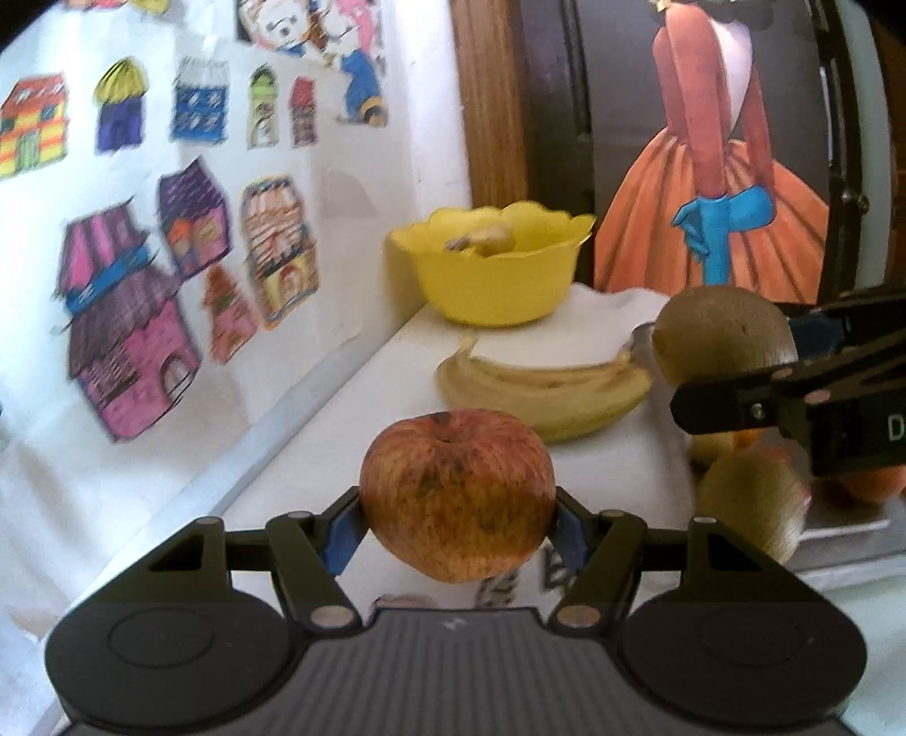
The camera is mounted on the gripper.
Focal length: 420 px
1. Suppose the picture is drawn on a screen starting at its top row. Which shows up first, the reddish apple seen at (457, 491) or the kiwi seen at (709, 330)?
The kiwi.
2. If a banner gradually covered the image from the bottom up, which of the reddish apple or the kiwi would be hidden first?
The reddish apple.
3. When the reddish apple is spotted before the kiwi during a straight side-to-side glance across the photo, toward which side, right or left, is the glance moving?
Right.
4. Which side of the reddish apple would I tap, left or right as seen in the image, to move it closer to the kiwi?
Left.
